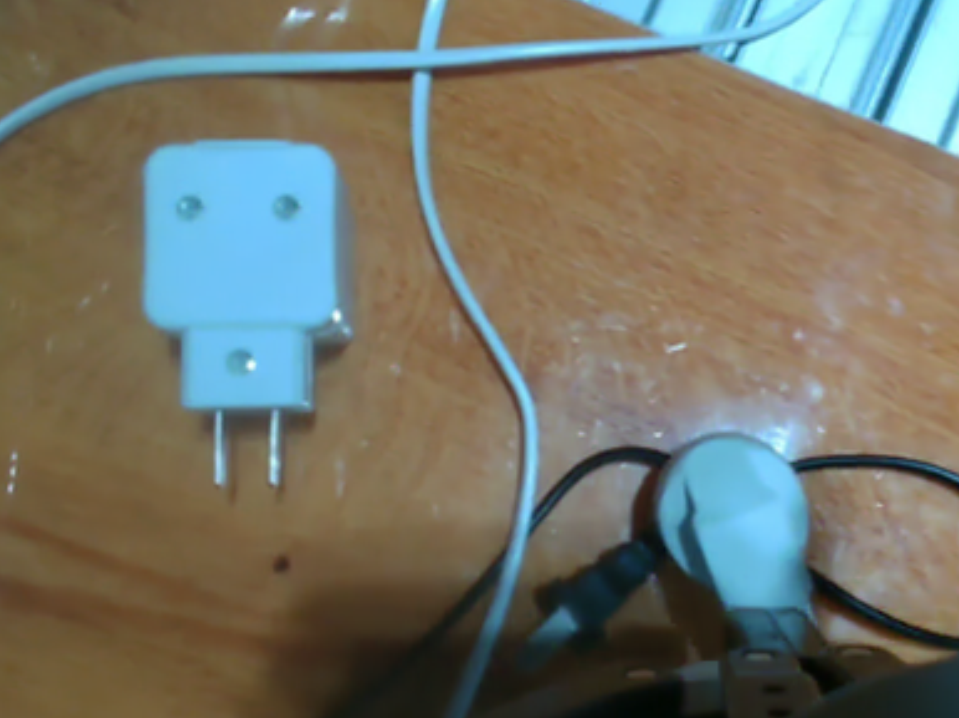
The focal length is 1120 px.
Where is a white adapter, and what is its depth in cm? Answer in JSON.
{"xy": [247, 199], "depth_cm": 26.1}
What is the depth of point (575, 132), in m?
0.31
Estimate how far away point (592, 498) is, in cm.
29.7
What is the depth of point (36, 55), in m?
0.31
